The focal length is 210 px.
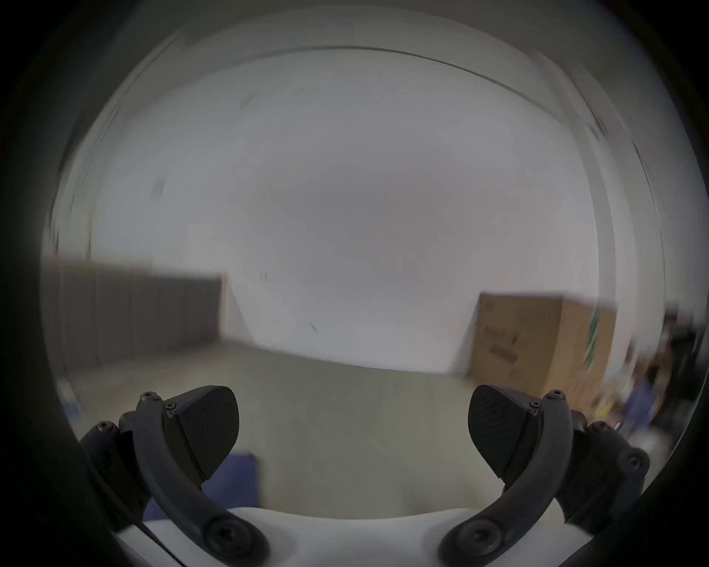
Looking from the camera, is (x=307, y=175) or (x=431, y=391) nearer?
(x=431, y=391)

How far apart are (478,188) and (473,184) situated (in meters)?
0.043

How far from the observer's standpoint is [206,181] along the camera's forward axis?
1.206 metres

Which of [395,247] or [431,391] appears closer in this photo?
[431,391]

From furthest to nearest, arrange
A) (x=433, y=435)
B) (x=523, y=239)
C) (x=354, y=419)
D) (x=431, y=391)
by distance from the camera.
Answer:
(x=523, y=239), (x=431, y=391), (x=354, y=419), (x=433, y=435)

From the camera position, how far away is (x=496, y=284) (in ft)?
3.460

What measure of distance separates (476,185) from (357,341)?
1194 mm

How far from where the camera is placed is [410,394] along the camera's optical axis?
2.495 feet

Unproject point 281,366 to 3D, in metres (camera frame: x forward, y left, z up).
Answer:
(0.977, 0.373, -0.418)

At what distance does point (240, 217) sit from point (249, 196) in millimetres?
148

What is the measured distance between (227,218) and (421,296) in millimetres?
1310

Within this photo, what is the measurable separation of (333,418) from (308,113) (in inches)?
70.88

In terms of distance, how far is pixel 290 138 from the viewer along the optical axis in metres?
1.174

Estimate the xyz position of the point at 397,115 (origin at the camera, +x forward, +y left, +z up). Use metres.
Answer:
(1.123, -0.296, 1.168)

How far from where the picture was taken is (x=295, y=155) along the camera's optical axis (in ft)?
3.827

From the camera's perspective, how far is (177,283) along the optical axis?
728mm

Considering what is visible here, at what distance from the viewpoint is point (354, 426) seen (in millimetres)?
539

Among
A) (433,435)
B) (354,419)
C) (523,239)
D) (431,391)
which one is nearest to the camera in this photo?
(433,435)

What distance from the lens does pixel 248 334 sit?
45.56 inches

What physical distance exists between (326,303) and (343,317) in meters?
0.117

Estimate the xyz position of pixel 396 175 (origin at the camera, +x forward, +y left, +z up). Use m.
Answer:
(1.116, -0.242, 0.640)

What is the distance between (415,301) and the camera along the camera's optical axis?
1093 millimetres
